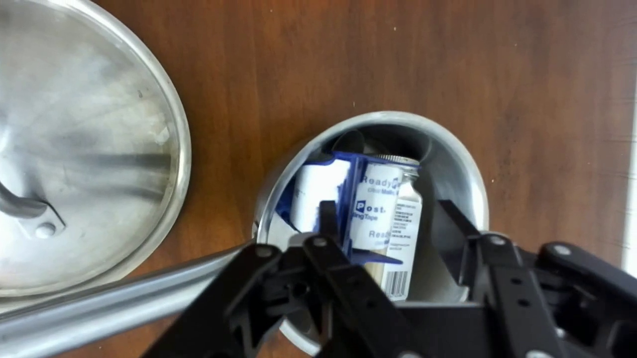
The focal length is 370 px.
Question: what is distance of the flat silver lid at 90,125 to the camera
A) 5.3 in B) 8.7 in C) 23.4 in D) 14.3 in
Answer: B) 8.7 in

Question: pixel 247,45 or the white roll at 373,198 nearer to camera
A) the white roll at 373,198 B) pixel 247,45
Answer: A) the white roll at 373,198

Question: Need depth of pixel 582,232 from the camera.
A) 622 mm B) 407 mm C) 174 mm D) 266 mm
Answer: B) 407 mm

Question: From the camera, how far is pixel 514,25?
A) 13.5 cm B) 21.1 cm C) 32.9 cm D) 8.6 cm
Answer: C) 32.9 cm

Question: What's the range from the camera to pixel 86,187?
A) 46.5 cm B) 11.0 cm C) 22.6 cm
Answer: C) 22.6 cm

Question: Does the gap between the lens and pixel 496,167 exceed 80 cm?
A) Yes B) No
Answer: B) No

